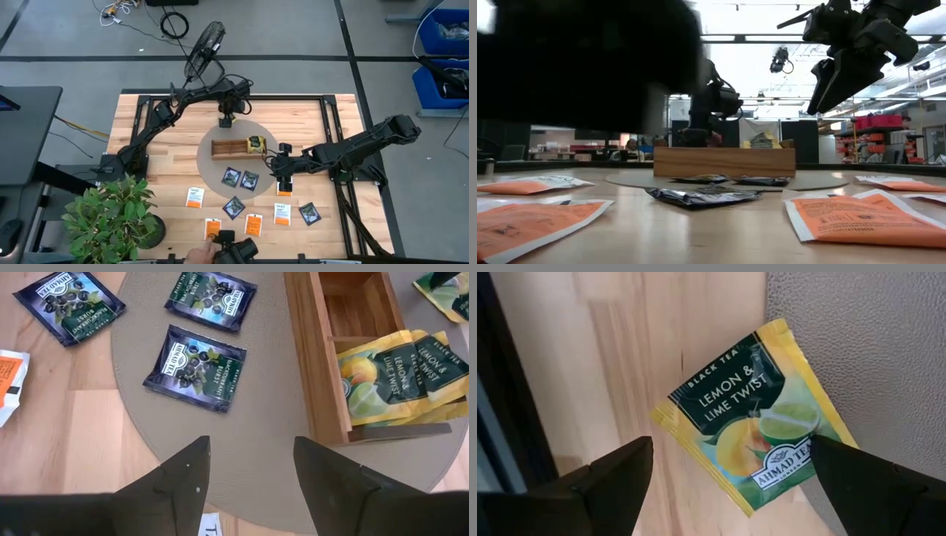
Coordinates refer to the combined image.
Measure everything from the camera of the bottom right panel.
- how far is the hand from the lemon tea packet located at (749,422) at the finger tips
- 1.6 centimetres.
